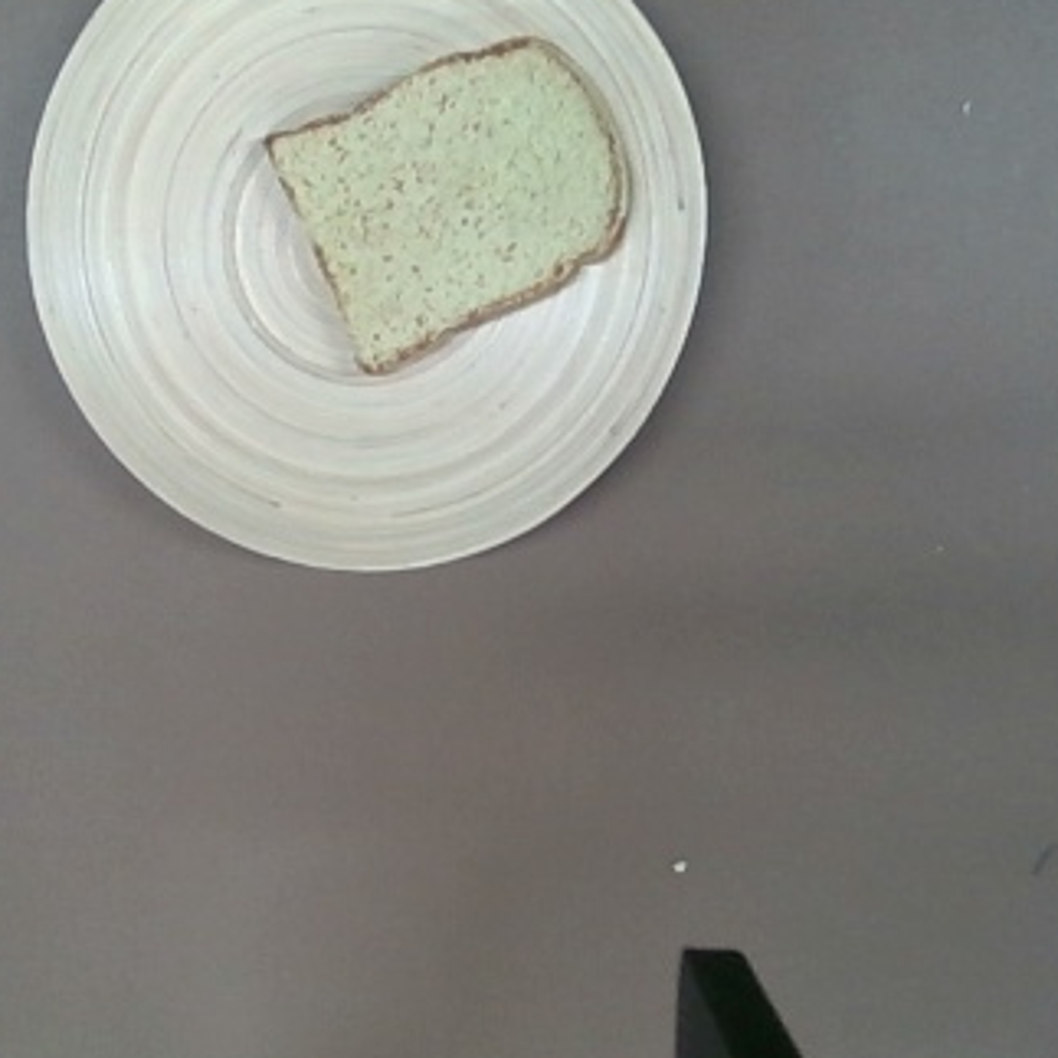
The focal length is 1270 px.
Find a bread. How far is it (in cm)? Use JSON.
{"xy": [456, 194], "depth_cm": 56.5}
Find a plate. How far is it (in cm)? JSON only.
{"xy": [289, 4], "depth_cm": 56.1}
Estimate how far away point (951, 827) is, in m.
0.653
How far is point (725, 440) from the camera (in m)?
0.619
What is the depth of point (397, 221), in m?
0.572
